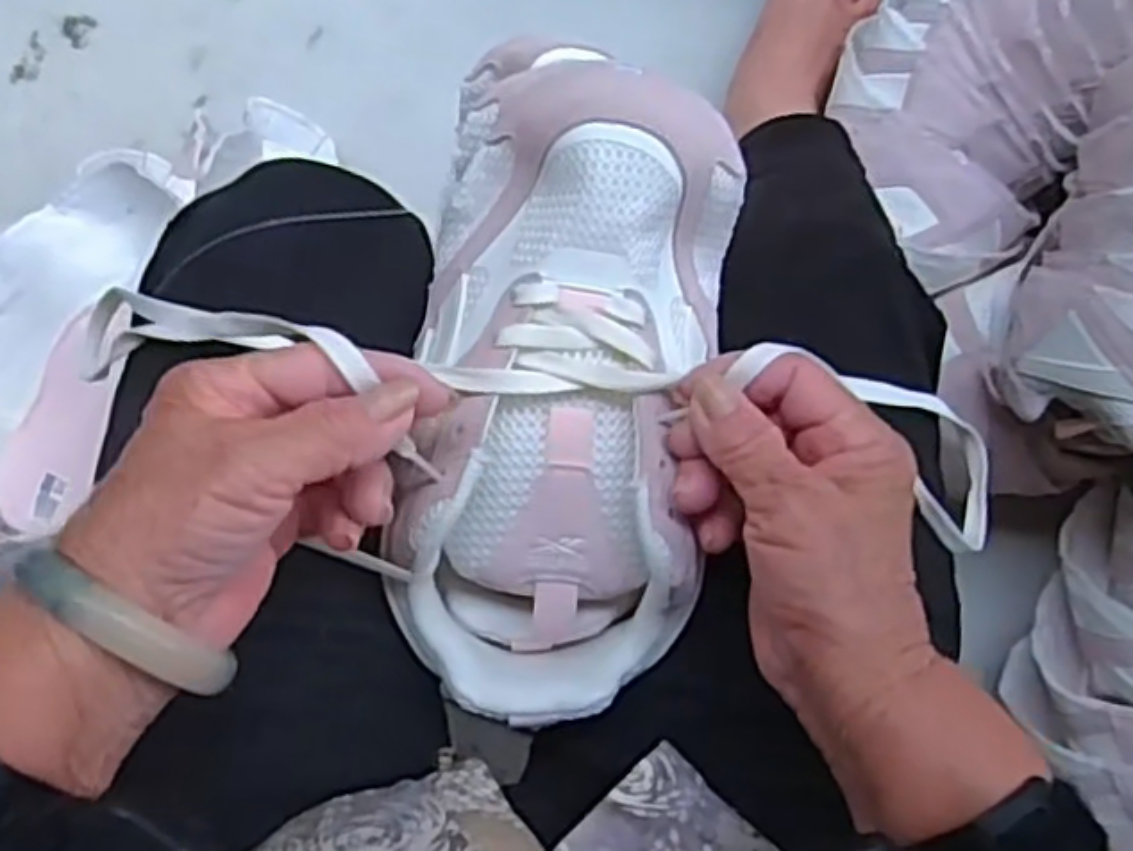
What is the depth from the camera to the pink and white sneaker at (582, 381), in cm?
40.1
